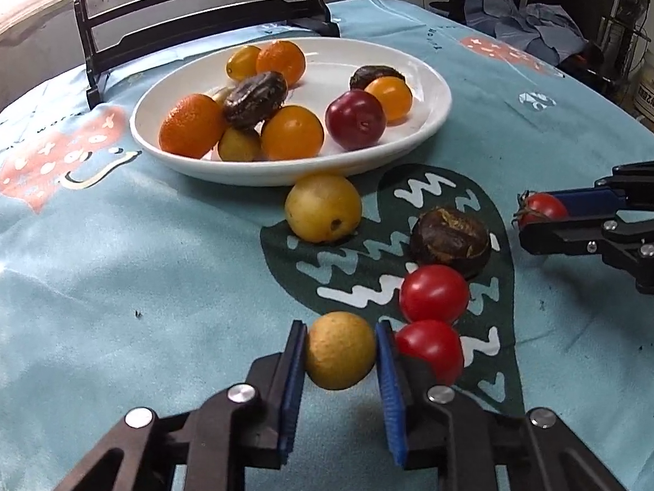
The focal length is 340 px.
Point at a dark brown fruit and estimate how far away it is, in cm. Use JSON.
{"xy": [448, 237], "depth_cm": 15.8}
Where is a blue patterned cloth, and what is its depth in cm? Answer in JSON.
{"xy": [82, 284], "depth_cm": 15.1}
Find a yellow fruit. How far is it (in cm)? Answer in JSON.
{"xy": [340, 352], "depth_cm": 10.5}
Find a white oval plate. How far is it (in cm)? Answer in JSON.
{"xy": [331, 59], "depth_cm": 33.0}
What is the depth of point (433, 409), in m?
0.072
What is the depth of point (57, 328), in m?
0.132
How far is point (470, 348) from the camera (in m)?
0.142
